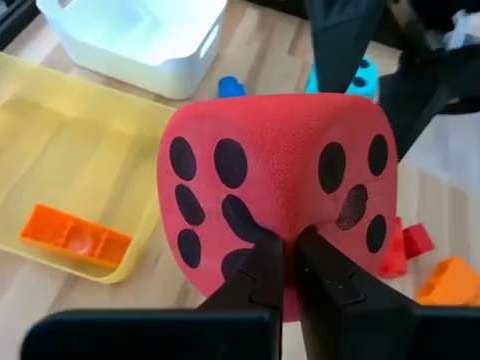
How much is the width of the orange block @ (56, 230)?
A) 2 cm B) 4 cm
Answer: B)
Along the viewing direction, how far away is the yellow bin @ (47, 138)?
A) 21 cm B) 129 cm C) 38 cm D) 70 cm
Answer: C)
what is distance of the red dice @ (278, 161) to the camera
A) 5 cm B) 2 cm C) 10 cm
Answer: C)
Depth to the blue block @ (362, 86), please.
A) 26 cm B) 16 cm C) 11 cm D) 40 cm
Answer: D)
